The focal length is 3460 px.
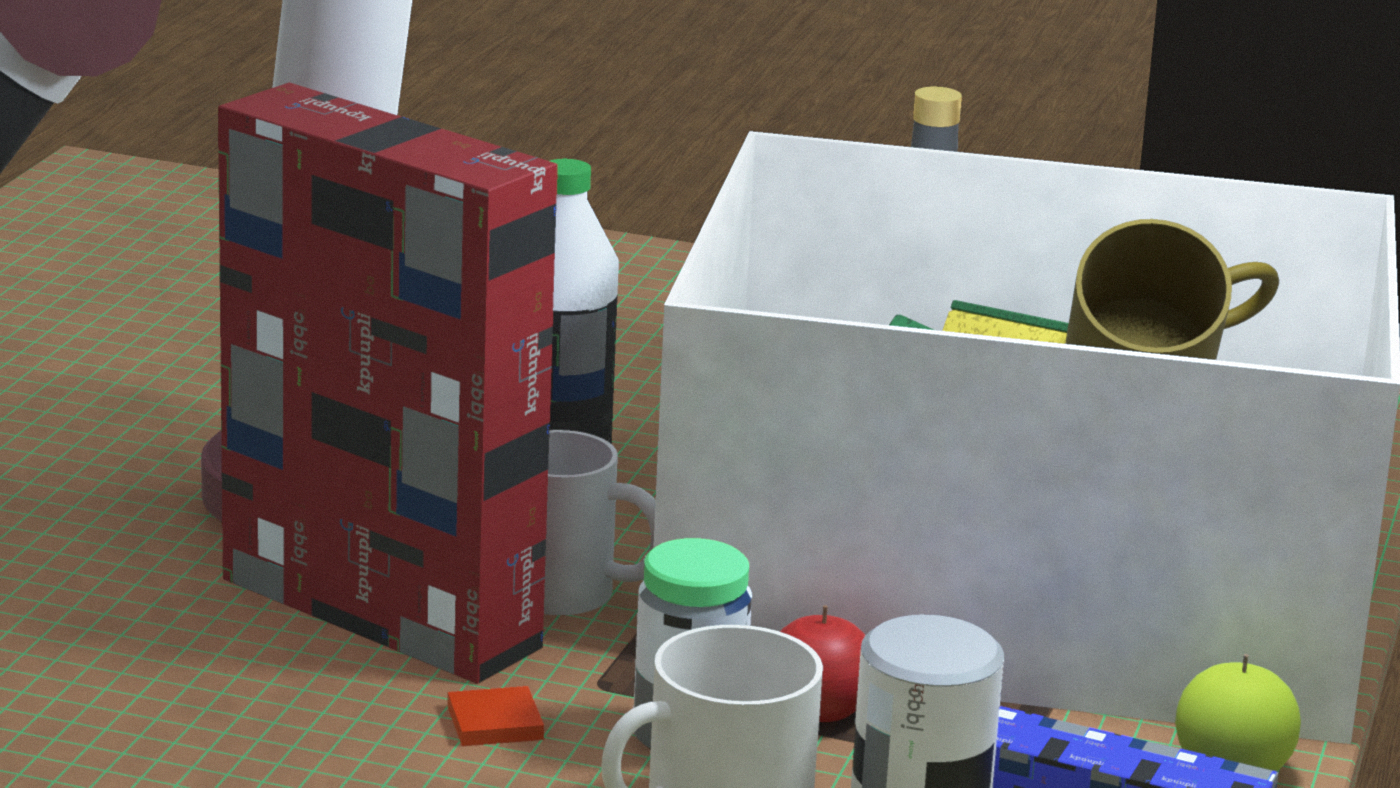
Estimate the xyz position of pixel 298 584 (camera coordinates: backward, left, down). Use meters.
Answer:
(-2.022, 0.234, 0.111)

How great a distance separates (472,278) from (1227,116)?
3047 millimetres

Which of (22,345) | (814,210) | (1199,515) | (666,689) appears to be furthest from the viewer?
(22,345)

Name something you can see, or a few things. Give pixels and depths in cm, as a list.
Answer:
- mug (1160, 291): 200.5 cm
- tile (495, 716): 190.5 cm

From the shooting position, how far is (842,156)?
7.117 feet

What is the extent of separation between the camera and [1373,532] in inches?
74.29

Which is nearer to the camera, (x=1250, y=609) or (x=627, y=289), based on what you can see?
(x=1250, y=609)

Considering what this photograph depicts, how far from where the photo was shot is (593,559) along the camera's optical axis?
2.034 meters

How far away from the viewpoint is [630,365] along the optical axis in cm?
238.8

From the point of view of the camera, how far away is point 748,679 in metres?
1.854

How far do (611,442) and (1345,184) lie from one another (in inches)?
107.37

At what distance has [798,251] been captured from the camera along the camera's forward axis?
2.199 meters

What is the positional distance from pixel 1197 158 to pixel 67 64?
9.797ft

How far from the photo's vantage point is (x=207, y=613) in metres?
2.021

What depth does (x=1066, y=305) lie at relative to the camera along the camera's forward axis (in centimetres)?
218.2

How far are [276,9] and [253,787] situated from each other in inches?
167.13

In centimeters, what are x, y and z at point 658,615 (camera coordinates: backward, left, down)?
(-185.4, 2.2, 11.9)

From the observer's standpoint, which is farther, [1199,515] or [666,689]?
[1199,515]
